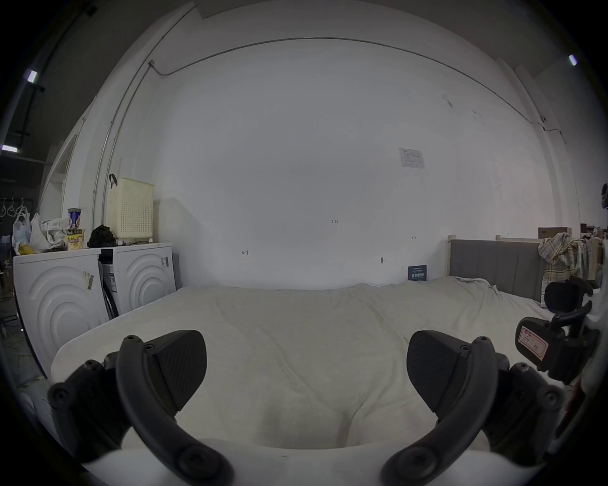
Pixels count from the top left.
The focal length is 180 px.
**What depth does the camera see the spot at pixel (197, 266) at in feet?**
4.2

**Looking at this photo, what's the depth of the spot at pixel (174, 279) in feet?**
3.7

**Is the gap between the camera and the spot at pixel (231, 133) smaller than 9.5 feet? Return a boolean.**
True

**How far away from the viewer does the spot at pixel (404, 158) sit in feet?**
3.8

